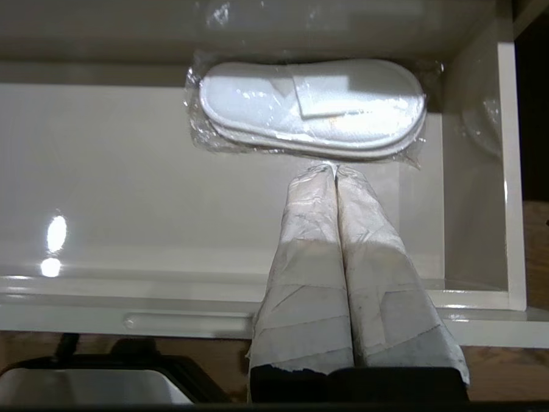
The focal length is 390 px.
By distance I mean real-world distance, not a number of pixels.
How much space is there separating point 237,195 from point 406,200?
0.697ft

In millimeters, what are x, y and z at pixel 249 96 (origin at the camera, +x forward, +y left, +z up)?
(485, 30, 136)

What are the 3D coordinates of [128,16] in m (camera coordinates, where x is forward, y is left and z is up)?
(0.413, 0.151, 0.198)

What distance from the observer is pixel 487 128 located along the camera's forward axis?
36.2 centimetres

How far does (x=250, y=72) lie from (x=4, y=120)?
33.3 cm

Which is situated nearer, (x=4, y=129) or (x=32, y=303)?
(x=32, y=303)

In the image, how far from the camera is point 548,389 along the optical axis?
80.9 centimetres

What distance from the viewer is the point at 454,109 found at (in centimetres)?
44.8

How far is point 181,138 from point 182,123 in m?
0.021

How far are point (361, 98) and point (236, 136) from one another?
0.160 metres

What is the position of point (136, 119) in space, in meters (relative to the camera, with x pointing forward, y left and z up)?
(0.524, 0.181, 0.114)

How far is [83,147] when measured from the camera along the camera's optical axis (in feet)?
1.716

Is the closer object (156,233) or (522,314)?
(522,314)

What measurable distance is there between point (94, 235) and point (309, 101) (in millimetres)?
316

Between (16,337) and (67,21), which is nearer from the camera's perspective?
(67,21)

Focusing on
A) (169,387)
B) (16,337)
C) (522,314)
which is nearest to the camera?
(522,314)

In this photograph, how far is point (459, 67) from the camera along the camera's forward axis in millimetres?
435

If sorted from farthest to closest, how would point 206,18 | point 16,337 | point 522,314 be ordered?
point 16,337
point 206,18
point 522,314

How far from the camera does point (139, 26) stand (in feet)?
1.420

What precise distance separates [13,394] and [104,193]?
37.6 centimetres

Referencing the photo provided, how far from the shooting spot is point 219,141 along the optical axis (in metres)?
0.509

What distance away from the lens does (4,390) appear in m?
0.628

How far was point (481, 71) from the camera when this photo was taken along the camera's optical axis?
1.236 ft
